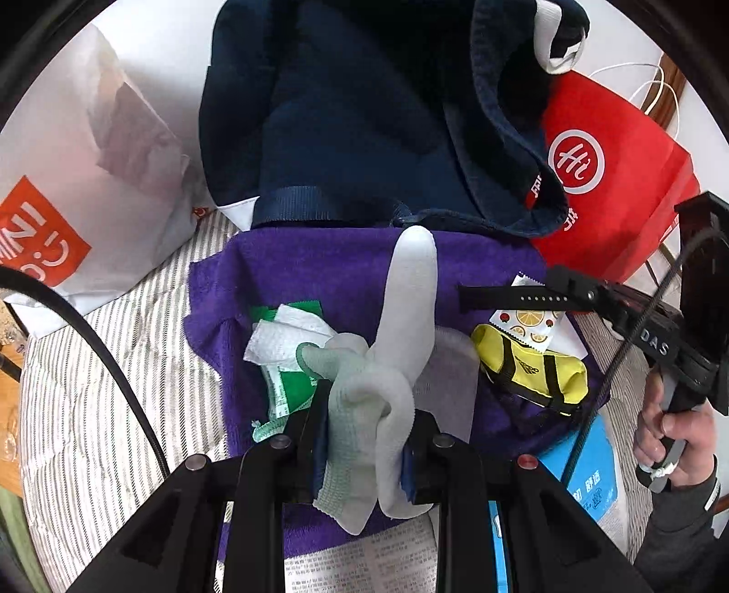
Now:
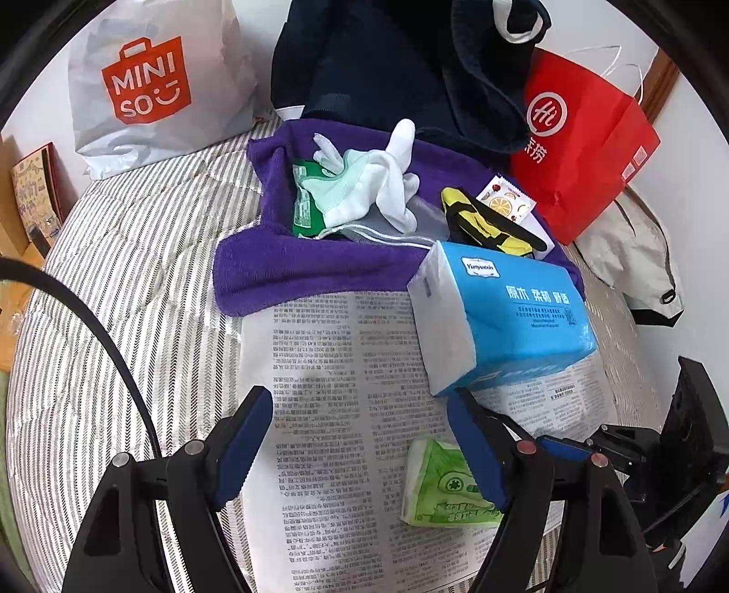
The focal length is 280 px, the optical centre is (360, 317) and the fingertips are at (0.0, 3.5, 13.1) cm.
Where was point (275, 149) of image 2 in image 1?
[220, 327]
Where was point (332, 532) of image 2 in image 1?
out of view
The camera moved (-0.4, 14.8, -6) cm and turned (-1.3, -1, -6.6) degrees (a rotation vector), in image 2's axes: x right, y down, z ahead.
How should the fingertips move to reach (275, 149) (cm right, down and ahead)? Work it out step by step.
Match in image 1: (220, 327)
Lens distortion: too large to triangulate
Estimated depth ≈ 21.7 cm
Right of the camera ≈ -7.8 cm
Down from the camera ≈ -15.5 cm
Offset = (right, down, depth) - fingertips = (-7.8, -15.5, 21.7) - (0.0, 3.5, 13.1) = (-7.8, -19.0, 8.6) cm
If I closed now, would that point be between the fingertips? no
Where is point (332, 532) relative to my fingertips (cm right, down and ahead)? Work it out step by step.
Match in image 1: out of view, so can't triangulate
Estimated depth ≈ 11.9 cm
Right of the camera ≈ -1.5 cm
Down from the camera ≈ 11.7 cm
Offset = (right, down, depth) - fingertips = (-1.5, 11.7, 11.9) - (0.0, 3.5, 13.1) = (-1.5, 8.2, -1.2) cm
If I closed now, would that point be between the fingertips? no
